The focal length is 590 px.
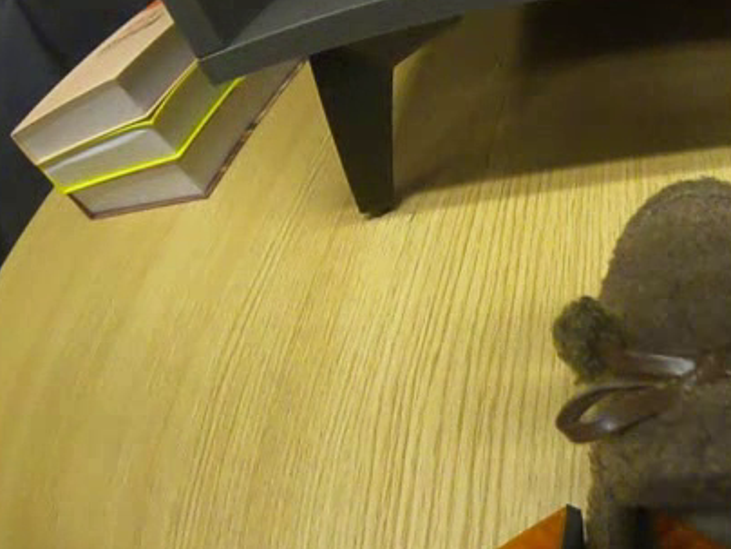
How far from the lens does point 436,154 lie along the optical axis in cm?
15.9

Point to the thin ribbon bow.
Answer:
[717,363]

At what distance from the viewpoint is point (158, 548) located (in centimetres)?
11.6

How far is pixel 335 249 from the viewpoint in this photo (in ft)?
0.49

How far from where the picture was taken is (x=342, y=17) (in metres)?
0.10

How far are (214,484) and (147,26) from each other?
18.4cm

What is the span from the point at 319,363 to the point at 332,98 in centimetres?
6.5

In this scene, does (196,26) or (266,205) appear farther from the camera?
(266,205)

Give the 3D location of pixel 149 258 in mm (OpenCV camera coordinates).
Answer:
(-75, -6, 193)

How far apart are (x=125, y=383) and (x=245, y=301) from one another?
0.05m

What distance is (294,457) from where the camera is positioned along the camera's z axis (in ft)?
0.38

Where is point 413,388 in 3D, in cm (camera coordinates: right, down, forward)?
(0.8, 2.5, 11.2)

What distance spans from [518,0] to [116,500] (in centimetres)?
15.2

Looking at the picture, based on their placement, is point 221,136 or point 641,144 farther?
point 221,136

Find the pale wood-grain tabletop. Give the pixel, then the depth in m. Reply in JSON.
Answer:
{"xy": [237, 419], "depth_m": 0.128}

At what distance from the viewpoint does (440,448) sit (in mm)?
101

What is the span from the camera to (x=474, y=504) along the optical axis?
0.09m

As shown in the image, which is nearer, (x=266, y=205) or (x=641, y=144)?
(x=641, y=144)

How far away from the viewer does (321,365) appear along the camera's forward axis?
0.13 meters
